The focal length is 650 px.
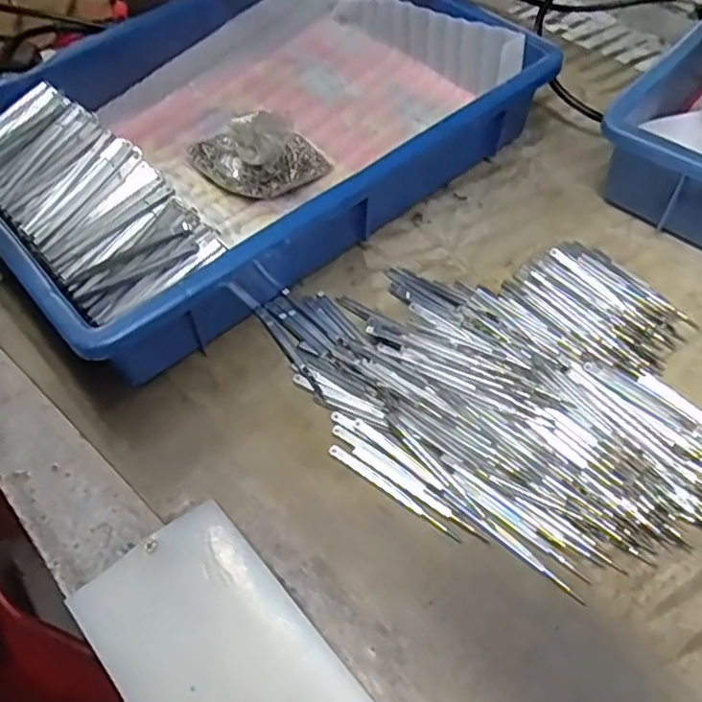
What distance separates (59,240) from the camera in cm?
41.3

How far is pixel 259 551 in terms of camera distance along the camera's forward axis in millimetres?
369

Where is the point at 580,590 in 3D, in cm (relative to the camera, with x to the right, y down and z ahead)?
(12.6, 13.1, 35.8)

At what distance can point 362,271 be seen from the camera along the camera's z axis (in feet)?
1.607

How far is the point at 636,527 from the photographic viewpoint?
36.9 centimetres

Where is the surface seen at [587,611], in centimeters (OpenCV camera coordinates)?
(12.7, 14.0, 35.2)

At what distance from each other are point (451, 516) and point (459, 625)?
59 mm

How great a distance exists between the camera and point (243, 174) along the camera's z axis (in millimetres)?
499

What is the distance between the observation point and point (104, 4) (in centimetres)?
66.7

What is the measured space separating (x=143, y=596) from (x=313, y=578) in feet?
0.299

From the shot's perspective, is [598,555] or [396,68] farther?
[396,68]

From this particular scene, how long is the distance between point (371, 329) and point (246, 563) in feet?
0.548

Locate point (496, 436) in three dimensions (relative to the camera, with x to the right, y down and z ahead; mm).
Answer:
(86, 51, 389)

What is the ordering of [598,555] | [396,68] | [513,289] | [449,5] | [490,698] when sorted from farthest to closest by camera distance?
[396,68] → [449,5] → [513,289] → [598,555] → [490,698]

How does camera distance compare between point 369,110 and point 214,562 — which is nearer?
point 214,562

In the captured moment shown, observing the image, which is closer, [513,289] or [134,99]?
[513,289]

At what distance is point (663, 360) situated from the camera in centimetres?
43.8

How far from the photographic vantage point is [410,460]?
15.62 inches

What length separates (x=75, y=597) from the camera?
0.350m

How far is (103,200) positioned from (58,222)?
0.033m

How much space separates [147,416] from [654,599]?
1.037ft

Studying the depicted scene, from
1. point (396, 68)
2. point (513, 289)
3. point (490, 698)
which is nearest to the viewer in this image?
point (490, 698)

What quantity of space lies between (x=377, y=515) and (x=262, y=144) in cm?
27.6
